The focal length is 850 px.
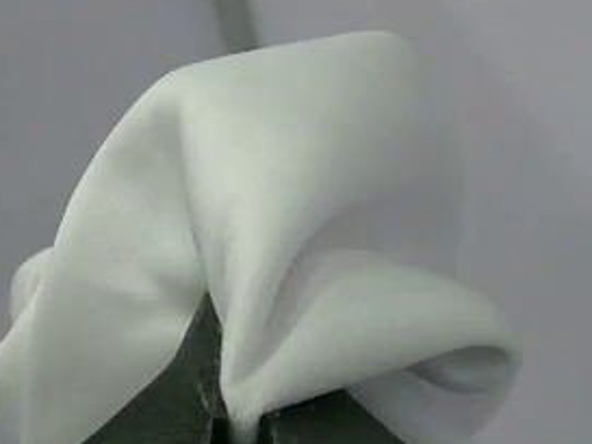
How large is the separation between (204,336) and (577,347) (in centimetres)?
65.5

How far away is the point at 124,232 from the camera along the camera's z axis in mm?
132

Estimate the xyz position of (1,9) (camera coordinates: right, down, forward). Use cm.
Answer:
(-27.5, -19.8, 77.3)

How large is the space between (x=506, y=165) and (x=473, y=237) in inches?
3.75

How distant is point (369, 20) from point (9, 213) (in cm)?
39.3

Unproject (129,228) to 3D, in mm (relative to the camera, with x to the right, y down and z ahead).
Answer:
(-26, 1, 132)

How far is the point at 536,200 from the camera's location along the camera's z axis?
27.19 inches

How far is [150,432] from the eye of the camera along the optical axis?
0.287 ft

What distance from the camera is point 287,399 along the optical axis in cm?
9.7

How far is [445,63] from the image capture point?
70.9 centimetres

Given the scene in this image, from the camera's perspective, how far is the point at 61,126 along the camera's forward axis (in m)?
0.830

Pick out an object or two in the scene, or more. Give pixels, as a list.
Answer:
- white cloth (263,239)

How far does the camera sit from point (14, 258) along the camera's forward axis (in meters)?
0.835

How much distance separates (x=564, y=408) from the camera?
76.7 cm
